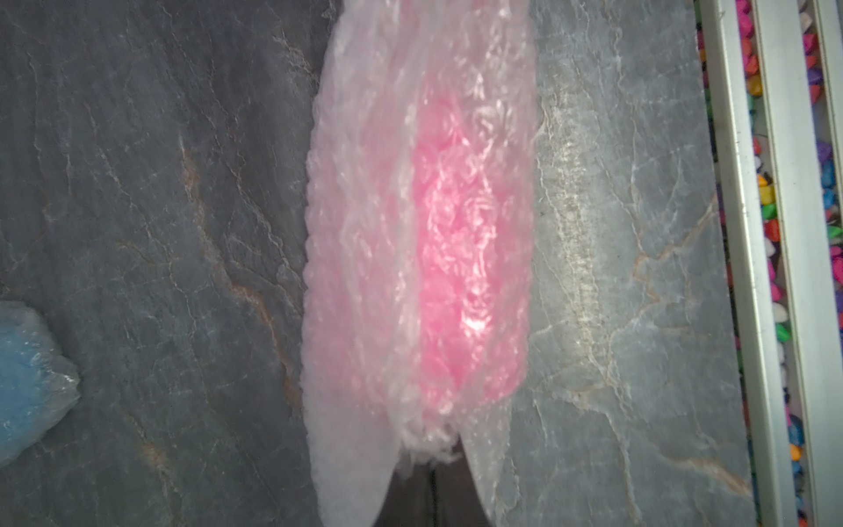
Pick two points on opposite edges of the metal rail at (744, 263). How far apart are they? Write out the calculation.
Physical size ≈ 1.8 cm
Opposite edges: (730, 265), (766, 261)
Size in the image = √((766 − 730)² + (265 − 261)²) = 36 px
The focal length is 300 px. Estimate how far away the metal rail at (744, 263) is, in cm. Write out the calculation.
Distance from the camera = focal length × physical size ÷ size in the image = 300 × 1.8 ÷ 36 = 15.0 cm
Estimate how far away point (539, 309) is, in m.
0.163
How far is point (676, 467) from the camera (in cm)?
15.8
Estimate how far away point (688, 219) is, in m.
0.156
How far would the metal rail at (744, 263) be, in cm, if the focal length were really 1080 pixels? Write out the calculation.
Distance from the camera = focal length × physical size ÷ size in the image = 1080 × 1.8 ÷ 36 = 54.0 cm
